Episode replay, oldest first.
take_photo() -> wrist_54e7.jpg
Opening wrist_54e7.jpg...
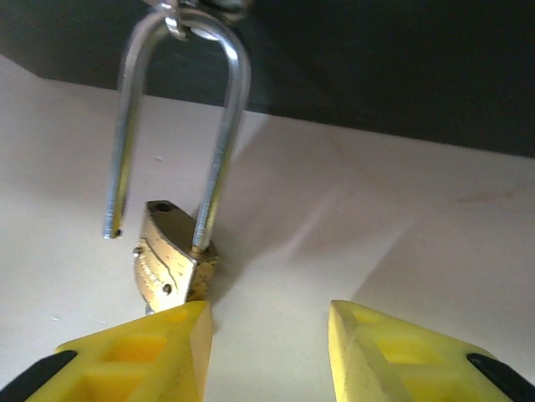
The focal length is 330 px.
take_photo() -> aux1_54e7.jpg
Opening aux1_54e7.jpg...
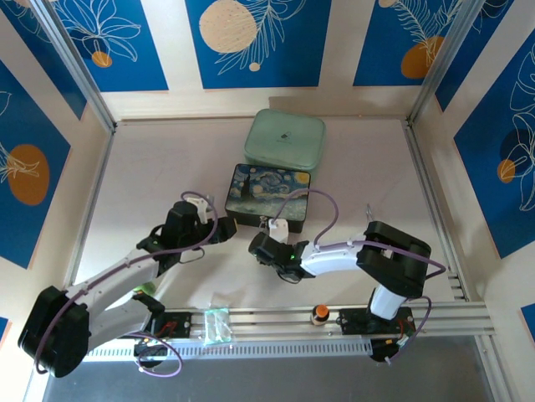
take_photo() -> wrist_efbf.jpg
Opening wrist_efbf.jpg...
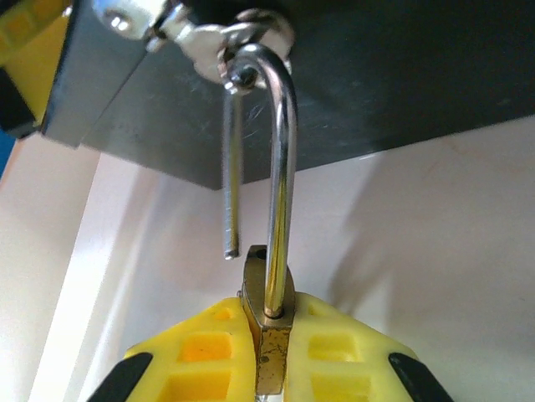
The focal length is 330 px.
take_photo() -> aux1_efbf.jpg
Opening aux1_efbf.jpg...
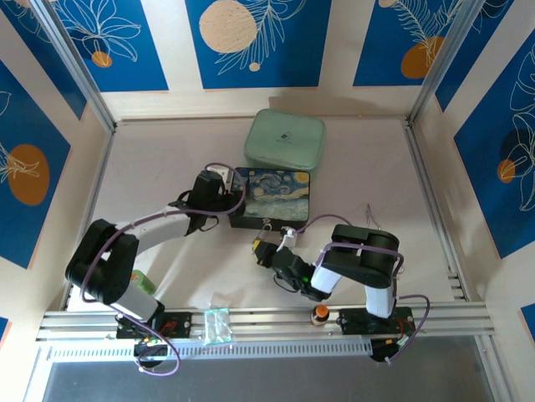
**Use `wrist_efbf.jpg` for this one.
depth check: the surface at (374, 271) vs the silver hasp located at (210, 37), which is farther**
surface at (374, 271)

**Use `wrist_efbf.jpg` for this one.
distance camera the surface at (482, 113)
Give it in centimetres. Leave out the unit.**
7.4

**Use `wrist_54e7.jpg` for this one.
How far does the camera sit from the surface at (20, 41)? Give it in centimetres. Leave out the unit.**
11.2

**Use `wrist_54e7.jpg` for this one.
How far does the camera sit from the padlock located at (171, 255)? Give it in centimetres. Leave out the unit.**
8.9

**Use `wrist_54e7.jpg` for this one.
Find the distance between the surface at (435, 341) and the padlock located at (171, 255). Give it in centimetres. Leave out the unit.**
6.6

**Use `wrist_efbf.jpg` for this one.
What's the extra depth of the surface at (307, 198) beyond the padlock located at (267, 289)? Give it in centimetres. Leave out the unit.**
5.0

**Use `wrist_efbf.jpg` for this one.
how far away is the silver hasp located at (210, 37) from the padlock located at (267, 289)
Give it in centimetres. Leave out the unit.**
5.1

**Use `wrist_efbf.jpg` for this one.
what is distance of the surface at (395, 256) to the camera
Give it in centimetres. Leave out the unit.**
8.8

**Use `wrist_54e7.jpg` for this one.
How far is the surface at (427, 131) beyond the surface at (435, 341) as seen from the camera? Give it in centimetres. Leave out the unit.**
2.2

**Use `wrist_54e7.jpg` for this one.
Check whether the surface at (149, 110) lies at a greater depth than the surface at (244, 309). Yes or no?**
Yes.

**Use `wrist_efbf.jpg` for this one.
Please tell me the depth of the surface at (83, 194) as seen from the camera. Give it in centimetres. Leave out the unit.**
61.2

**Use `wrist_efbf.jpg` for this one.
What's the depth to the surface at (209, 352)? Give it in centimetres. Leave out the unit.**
7.3

